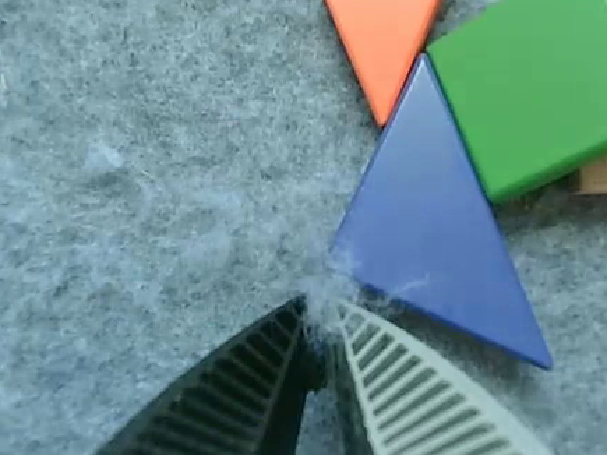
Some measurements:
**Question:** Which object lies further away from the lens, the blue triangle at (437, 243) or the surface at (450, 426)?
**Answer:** blue triangle at (437, 243)

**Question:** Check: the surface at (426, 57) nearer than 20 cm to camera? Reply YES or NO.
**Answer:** YES.

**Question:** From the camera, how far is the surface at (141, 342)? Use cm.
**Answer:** 13.8

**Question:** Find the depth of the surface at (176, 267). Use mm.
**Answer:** 138

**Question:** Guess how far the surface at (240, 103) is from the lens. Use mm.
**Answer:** 137

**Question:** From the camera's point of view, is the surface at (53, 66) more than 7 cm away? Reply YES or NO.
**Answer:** YES.

